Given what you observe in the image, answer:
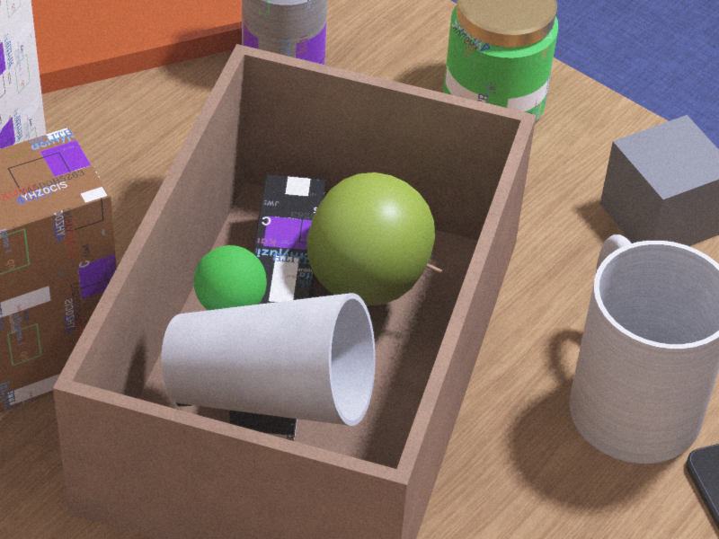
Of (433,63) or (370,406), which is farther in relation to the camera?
(433,63)

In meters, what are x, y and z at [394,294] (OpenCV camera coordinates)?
(0.021, 0.015, 1.136)

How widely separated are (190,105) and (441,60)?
0.633ft

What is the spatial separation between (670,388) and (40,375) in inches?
15.00

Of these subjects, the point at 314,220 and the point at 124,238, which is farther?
the point at 124,238

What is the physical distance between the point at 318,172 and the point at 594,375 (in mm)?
257

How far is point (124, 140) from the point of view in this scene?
4.252 feet

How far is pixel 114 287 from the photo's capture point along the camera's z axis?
1044 mm

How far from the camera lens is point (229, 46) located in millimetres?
1362

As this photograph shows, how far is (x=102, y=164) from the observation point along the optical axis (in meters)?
1.279

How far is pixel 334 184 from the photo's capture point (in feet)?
4.084

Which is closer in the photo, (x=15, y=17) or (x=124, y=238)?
(x=15, y=17)

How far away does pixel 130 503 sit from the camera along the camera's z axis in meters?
1.054

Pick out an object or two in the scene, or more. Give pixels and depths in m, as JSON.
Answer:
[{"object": "cube", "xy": [664, 184], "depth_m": 1.205}, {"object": "cup", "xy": [275, 358], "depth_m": 1.008}]

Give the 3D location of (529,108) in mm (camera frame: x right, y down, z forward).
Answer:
(121, -115, 1301)

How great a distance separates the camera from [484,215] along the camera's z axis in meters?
1.223

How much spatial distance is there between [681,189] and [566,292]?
0.101 m

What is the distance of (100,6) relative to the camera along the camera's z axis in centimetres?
138.7
